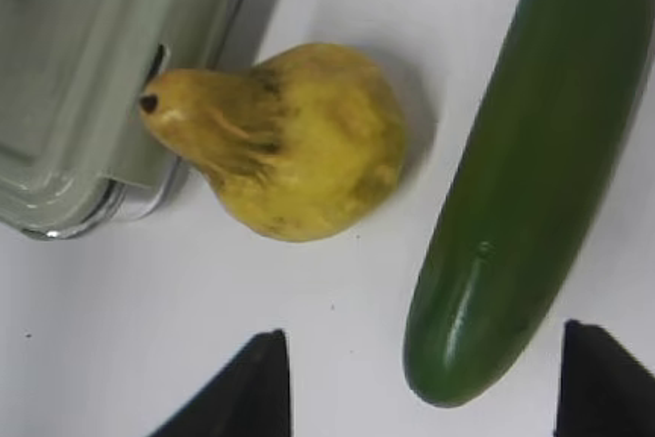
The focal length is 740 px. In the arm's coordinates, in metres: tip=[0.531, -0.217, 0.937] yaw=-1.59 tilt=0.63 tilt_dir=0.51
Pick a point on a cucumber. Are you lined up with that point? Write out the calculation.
Cucumber: at (525, 194)
Spot straight below the gripper: (561, 331)
Offset right in the image ≈ -0.005 m
Offset up in the image ≈ 0.045 m
Image right, in the arm's axes = (cos(yaw), sin(yaw)) = (cos(-1.59), sin(-1.59)) = (-0.019, -1.000)
Image up, in the arm's axes = (-sin(yaw), cos(yaw)) = (1.000, -0.019)
Move = offset right × image right + offset up × image up = -0.005 × (-0.019, -1.000) + 0.045 × (1.000, -0.019) = (0.045, 0.004) m
New position = tip + move = (0.531, -0.217) + (0.045, 0.004) = (0.576, -0.213) m
Length of the move = √(0.045² + 0.004²) = 0.045 m
Lined up (within 0.02 m)? 0.045 ≥ 0.02, so no
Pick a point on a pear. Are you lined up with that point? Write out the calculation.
Pear: at (296, 138)
Spot straight below the gripper: (561, 331)
Offset right in the image ≈ -0.074 m
Offset up in the image ≈ 0.064 m
Image right, in the arm's axes = (cos(yaw), sin(yaw)) = (cos(-1.59), sin(-1.59)) = (-0.019, -1.000)
Image up, in the arm's axes = (-sin(yaw), cos(yaw)) = (1.000, -0.019)
Move = offset right × image right + offset up × image up = -0.074 × (-0.019, -1.000) + 0.064 × (1.000, -0.019) = (0.065, 0.073) m
New position = tip + move = (0.531, -0.217) + (0.065, 0.073) = (0.596, -0.144) m
Length of the move = √(0.065² + 0.073²) = 0.098 m
Lined up (within 0.02 m)? 0.098 ≥ 0.02, so no
